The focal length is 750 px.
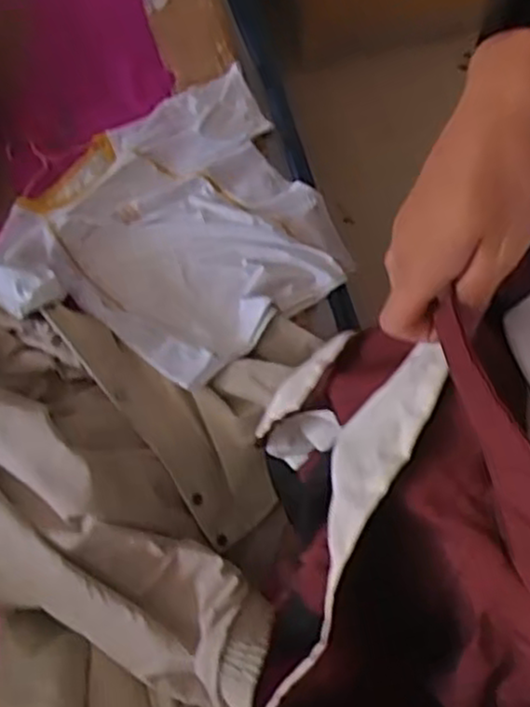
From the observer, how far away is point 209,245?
1.133 meters

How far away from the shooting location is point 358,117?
228.8 centimetres

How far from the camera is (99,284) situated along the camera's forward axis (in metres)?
1.086

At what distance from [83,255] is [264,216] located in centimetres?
27.6

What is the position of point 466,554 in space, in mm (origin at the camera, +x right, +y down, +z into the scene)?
(117, 117, 424)

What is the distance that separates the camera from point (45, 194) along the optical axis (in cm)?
116.3

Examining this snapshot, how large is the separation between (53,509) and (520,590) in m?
0.595

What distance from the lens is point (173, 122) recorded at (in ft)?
3.975

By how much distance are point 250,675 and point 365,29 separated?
1.689m

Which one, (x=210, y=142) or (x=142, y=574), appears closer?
(x=142, y=574)

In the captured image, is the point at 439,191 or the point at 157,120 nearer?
the point at 439,191

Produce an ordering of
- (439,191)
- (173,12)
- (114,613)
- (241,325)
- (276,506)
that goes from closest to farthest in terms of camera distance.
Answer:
1. (439,191)
2. (114,613)
3. (276,506)
4. (241,325)
5. (173,12)

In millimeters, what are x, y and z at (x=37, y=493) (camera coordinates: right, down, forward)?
(-262, 162, 870)

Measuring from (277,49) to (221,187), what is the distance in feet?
2.962

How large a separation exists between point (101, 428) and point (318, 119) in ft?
5.068

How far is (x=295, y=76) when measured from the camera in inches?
80.43

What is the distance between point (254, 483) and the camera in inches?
37.43

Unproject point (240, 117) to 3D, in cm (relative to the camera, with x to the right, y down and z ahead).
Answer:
(-4.0, -39.7, 127.6)

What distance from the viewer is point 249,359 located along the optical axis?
3.258 feet

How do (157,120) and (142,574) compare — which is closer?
(142,574)

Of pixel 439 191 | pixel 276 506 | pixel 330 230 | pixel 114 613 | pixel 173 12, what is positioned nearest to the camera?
pixel 439 191

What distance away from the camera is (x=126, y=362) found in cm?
100.4

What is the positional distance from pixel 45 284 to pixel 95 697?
21.32 inches
